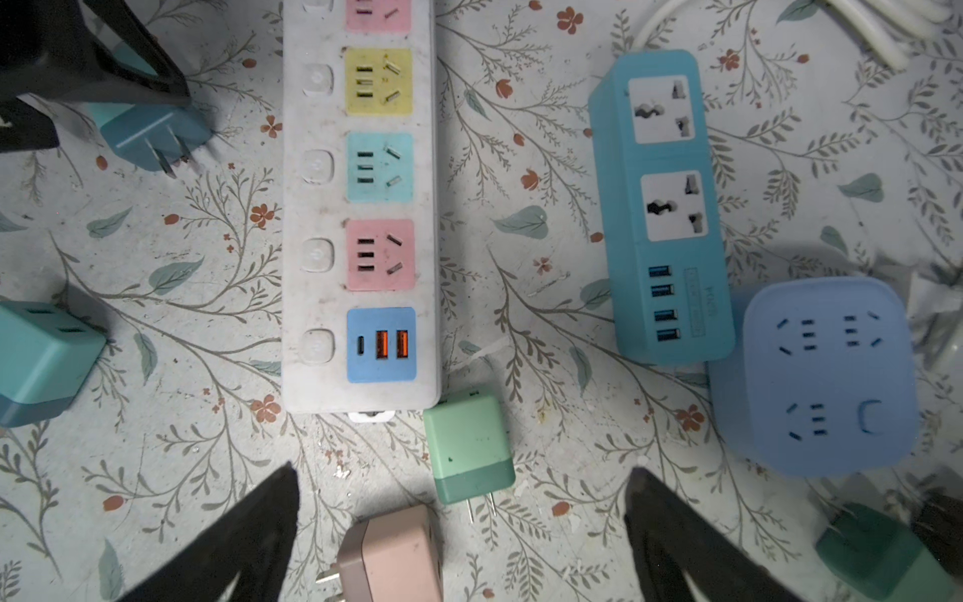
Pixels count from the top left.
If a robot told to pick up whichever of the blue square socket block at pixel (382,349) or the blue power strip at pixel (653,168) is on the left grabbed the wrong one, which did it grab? the blue power strip
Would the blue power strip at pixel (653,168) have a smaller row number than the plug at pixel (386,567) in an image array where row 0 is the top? yes
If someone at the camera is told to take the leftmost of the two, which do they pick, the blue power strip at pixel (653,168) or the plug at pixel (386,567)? the plug
